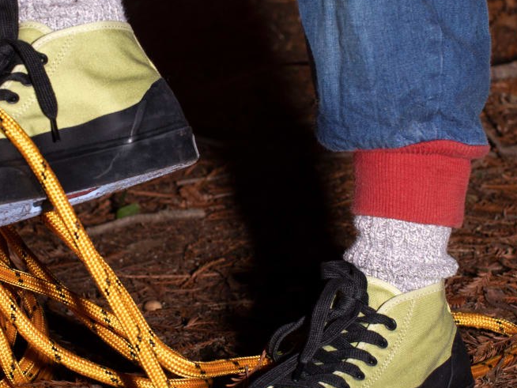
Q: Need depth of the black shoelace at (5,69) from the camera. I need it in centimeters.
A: 111.1 cm
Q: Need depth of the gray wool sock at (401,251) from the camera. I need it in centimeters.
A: 114.8 cm
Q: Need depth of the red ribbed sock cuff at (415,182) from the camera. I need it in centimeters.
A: 112.4 cm
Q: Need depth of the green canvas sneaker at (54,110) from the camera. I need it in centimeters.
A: 109.3 cm
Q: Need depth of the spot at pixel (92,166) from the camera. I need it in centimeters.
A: 110.0 cm
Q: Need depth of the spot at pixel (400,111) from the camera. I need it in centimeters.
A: 109.1 cm
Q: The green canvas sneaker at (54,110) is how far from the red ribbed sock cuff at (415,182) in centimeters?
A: 31.1 cm
